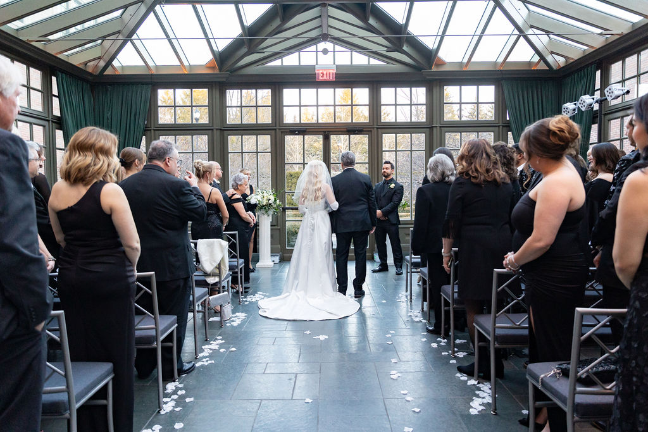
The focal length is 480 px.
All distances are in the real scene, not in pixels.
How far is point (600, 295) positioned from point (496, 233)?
84cm

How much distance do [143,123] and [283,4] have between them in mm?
3336

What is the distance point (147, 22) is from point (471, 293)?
694cm

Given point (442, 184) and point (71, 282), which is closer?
point (71, 282)

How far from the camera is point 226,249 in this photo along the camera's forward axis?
4.52 metres

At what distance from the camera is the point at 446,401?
2.94 metres

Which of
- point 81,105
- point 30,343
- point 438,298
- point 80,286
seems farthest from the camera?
point 81,105

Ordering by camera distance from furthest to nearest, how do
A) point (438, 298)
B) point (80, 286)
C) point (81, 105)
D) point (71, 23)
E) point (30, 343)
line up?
point (81, 105) > point (71, 23) > point (438, 298) > point (80, 286) > point (30, 343)

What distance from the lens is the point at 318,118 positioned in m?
9.18

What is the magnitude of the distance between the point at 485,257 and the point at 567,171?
1097 millimetres

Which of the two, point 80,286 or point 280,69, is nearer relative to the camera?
point 80,286

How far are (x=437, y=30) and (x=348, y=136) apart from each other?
2442 mm

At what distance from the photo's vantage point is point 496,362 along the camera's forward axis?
3207 mm

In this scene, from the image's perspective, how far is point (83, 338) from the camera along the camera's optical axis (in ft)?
7.52

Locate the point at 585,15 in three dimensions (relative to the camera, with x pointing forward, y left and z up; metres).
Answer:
(6.75, -3.70, 2.83)

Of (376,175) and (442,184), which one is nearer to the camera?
(442,184)

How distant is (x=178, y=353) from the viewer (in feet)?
11.4

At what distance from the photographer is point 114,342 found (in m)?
2.29

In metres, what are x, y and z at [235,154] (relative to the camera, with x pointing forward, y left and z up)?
(9.18, 1.71, 1.18)

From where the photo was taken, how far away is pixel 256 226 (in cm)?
832

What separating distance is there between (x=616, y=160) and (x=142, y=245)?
11.2 ft

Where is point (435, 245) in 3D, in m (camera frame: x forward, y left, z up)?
(4.32, -1.00, -0.26)

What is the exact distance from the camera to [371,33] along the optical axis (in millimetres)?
8609
